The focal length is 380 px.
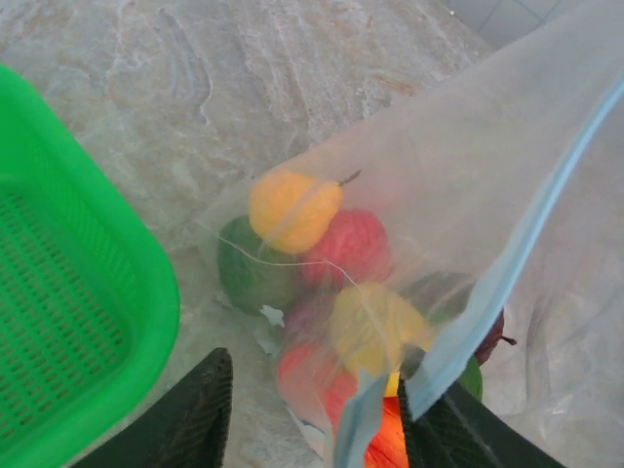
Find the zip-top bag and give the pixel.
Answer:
(458, 147)

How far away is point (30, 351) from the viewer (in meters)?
0.26

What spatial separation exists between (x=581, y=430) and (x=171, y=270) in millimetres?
362

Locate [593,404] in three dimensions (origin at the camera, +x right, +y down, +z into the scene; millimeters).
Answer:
(252, 150, 337)

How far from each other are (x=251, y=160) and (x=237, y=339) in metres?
0.17

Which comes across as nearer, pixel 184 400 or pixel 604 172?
pixel 184 400

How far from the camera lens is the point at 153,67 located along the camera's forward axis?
389 millimetres

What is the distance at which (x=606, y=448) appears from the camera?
32.3 cm

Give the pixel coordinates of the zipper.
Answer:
(512,248)

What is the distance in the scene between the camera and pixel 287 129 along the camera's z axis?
1.285 feet

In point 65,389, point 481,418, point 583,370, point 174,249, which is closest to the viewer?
point 481,418

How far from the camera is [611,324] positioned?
14.79 inches

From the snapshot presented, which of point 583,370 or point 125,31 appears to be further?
point 125,31

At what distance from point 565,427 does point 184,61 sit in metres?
0.50

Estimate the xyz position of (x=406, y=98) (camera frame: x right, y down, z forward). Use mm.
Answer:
(111, -160, 444)

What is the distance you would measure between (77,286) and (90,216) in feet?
0.25

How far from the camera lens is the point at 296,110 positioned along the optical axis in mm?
404

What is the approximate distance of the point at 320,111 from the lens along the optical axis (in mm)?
410

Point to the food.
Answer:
(293, 210)

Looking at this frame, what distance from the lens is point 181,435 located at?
62 mm
